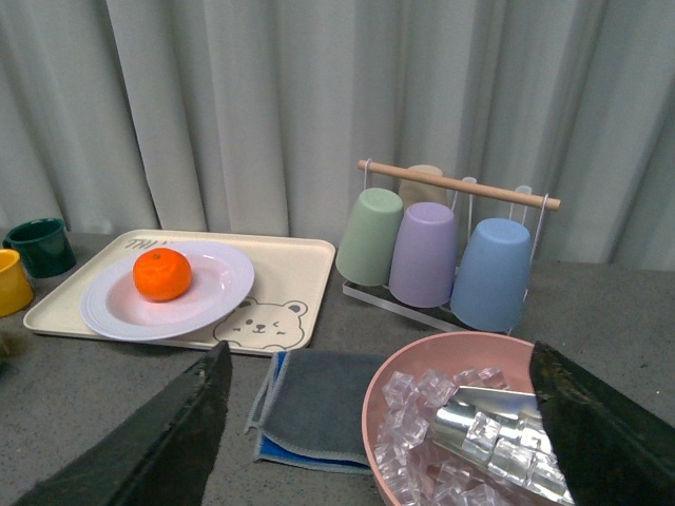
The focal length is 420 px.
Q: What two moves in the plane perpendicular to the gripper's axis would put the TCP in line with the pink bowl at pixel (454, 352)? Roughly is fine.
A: It's 10 cm to the right and 20 cm down in the gripper's frame.
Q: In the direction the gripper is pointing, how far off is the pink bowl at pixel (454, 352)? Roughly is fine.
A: That'd be 21 cm.
